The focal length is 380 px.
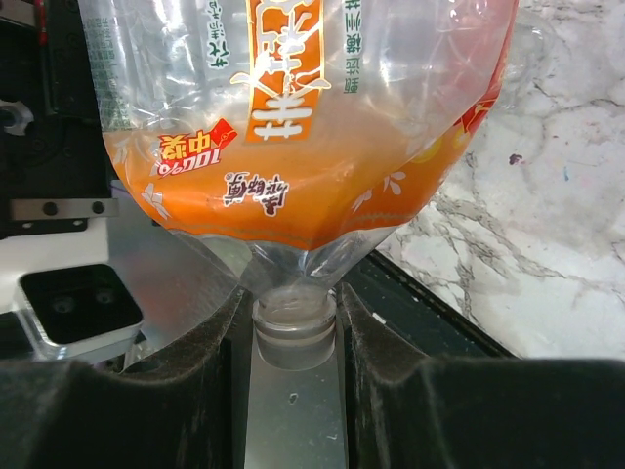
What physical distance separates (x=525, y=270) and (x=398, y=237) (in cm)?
11.4

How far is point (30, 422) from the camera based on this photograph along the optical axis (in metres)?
0.031

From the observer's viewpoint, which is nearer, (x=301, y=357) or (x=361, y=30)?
(x=361, y=30)

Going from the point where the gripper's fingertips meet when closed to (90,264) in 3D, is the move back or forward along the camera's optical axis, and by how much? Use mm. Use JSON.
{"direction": "forward", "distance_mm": 32}

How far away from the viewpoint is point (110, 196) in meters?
0.183

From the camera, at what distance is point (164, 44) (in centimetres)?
10.2

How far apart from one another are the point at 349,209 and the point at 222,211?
0.101ft

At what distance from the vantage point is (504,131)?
293 millimetres

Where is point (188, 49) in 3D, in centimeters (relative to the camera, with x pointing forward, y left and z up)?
(10.0, 3.3, 5.0)

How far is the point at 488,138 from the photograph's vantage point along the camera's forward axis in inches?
11.85

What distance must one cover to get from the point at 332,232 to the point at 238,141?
0.108 feet

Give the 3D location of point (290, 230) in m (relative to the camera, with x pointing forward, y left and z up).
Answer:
(0.094, 0.006, 0.002)

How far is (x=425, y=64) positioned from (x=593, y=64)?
234mm

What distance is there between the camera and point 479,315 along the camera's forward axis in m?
0.340

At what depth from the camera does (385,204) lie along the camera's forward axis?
99mm

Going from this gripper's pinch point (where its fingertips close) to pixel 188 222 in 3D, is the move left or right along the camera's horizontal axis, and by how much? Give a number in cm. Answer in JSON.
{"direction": "left", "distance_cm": 2.7}

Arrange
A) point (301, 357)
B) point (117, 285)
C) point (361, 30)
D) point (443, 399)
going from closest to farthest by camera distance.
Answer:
point (443, 399) < point (361, 30) < point (301, 357) < point (117, 285)

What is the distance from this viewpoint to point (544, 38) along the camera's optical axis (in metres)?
0.263

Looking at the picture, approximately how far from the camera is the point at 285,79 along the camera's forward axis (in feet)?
0.307

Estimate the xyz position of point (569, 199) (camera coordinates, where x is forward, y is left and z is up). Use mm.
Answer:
(276, -185, 27)

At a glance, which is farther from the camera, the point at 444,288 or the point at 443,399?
the point at 444,288

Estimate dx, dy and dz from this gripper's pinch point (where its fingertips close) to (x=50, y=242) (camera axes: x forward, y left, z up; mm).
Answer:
(15, 109, 17)

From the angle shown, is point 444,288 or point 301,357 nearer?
point 301,357

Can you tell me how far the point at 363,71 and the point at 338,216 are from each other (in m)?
0.036

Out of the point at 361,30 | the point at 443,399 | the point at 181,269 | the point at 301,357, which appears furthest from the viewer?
the point at 181,269

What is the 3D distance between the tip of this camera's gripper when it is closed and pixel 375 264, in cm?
25.7

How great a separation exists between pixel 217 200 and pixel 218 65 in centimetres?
3.6
